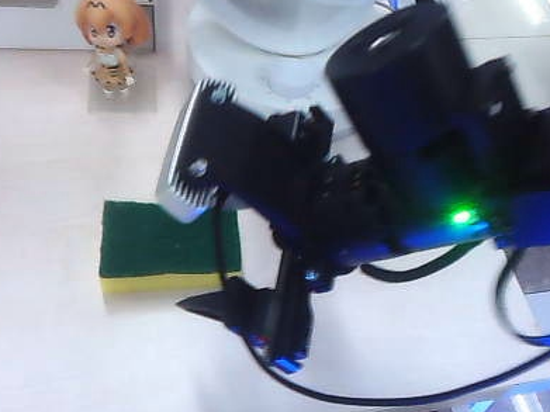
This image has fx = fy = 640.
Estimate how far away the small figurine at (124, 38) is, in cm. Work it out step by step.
Physical size ≈ 5.0 cm
Opposite edges: (95, 46), (151, 32)
Size in pixels = √((151 − 95)² + (46 − 32)²) = 58 px
Depth = focal length × physical size / size in pixels = 640 × 5.0 / 58 = 55.2 cm
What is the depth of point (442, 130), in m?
0.28
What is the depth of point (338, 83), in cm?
28.4
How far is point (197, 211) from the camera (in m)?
0.34
